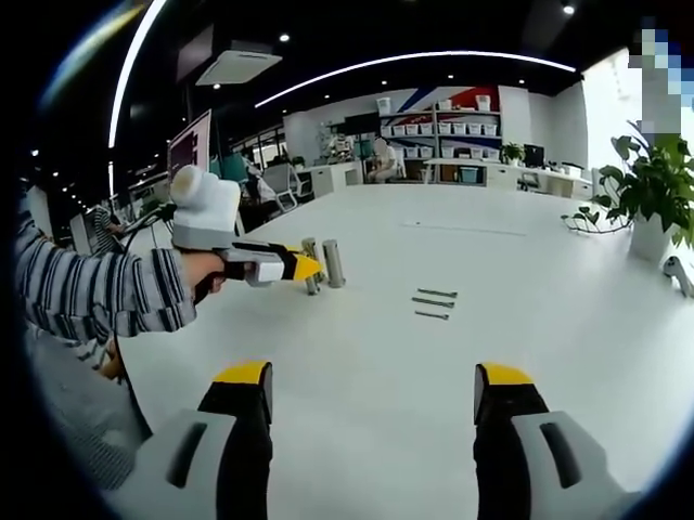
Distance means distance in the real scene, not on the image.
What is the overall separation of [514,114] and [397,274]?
222.85 inches

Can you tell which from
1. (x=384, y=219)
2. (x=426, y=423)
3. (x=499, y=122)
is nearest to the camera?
(x=426, y=423)

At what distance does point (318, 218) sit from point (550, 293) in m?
0.595

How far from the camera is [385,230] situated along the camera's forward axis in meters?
0.501

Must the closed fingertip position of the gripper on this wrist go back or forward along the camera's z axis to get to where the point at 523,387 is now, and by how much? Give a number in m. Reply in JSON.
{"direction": "back", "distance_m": 0.035}

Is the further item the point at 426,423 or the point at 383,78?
the point at 383,78

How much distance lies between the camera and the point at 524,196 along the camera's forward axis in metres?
0.748

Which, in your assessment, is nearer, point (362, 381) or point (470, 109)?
point (362, 381)

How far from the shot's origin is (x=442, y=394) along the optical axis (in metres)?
0.155

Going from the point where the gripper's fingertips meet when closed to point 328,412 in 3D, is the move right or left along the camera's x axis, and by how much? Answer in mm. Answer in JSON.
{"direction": "left", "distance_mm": 30}

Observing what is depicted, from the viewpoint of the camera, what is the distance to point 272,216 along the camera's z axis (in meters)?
2.335

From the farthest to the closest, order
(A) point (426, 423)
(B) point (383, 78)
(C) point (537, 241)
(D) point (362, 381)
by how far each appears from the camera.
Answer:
(B) point (383, 78) > (C) point (537, 241) > (D) point (362, 381) > (A) point (426, 423)

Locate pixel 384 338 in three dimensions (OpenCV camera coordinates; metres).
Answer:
(0.024, 0.074, 0.222)

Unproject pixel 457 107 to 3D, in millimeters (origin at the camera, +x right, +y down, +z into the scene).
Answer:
(2171, -3546, 3941)

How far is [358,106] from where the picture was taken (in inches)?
188.00

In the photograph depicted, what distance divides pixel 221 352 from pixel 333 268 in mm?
181

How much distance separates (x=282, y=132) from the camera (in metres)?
5.207

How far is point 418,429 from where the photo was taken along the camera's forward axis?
0.132m

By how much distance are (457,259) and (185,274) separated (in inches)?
14.28

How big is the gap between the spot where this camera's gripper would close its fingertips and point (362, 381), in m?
0.065

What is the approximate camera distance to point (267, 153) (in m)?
5.065

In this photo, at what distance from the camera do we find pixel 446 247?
390 mm

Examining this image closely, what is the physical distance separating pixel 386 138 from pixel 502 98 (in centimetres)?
305.3

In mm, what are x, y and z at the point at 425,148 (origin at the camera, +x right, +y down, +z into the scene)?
(1462, -2615, 4552)

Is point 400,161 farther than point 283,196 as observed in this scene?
Yes

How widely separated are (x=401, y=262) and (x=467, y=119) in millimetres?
5312

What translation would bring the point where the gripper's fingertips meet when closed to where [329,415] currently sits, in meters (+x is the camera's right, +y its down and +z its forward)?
(-0.029, 0.056, 0.025)
